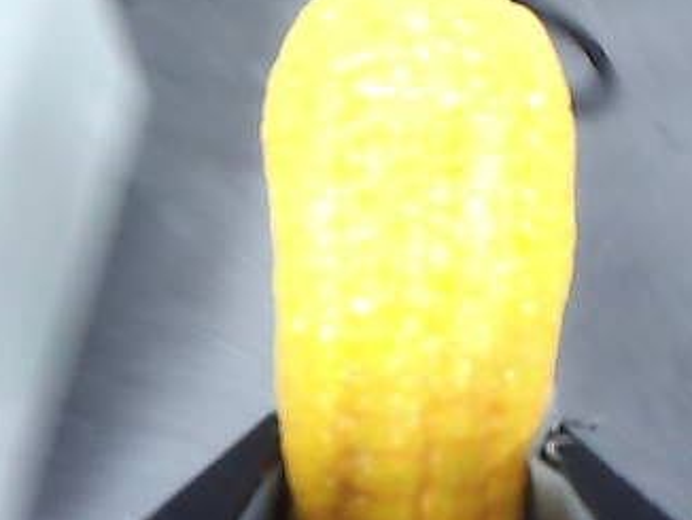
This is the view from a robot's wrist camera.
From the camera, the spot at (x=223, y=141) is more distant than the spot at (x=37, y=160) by 155mm.
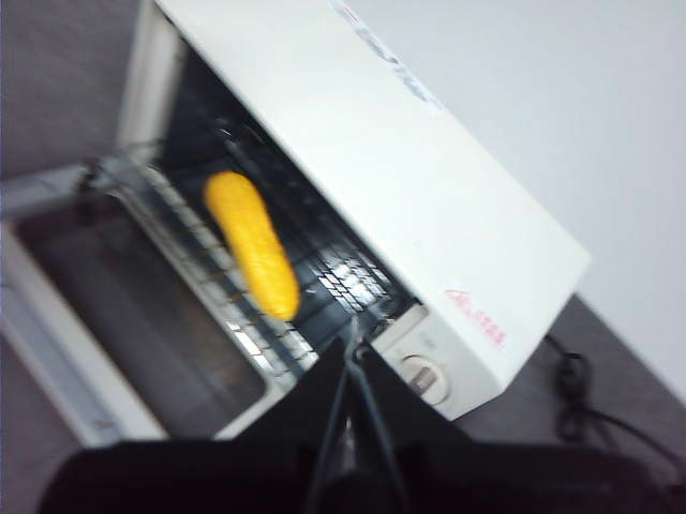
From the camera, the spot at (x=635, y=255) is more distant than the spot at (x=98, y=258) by 272mm.
